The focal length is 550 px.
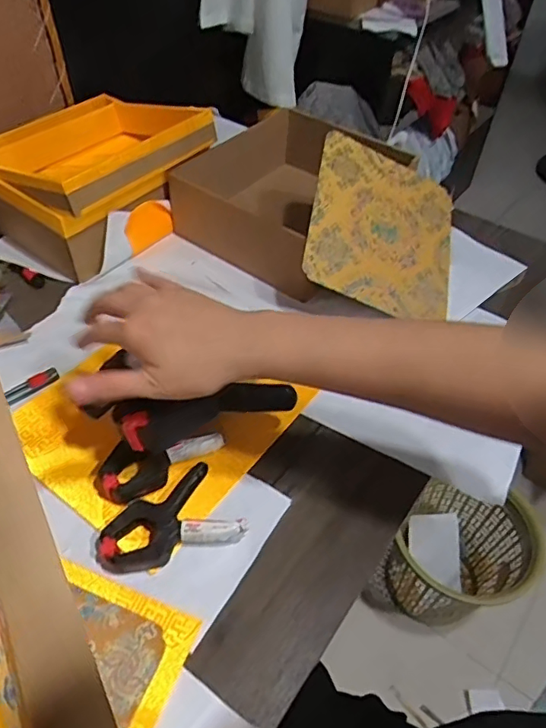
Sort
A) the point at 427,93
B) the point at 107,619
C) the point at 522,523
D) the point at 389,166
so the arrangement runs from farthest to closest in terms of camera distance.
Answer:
1. the point at 427,93
2. the point at 522,523
3. the point at 389,166
4. the point at 107,619

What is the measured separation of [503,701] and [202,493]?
0.889 metres

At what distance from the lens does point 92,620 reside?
41.6 cm

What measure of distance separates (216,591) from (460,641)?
845mm

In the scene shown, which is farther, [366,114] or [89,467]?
[366,114]

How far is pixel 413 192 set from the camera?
69.7 centimetres

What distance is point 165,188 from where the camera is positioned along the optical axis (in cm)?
71.5

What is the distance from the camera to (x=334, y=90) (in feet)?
3.832

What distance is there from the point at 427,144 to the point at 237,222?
1.112m

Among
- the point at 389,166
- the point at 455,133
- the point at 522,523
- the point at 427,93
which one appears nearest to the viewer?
the point at 389,166

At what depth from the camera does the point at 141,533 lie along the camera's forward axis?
1.547 feet

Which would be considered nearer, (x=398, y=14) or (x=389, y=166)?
(x=389, y=166)

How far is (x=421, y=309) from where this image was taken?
0.630 metres

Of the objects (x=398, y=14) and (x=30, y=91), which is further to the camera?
(x=398, y=14)

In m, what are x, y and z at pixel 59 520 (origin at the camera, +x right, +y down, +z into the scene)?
(-0.185, 0.136, 0.476)

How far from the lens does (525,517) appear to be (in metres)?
1.014

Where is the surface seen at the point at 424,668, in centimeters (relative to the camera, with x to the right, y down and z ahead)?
(30.3, 60.8, 109.4)

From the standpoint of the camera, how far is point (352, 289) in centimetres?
59.7

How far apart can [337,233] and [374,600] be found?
829 mm

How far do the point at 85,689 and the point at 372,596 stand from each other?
1023 mm

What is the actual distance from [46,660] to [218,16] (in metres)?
1.224

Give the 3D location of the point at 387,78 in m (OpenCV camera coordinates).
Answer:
(0.253, -0.631, 1.211)

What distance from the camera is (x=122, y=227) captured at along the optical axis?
67.4 centimetres
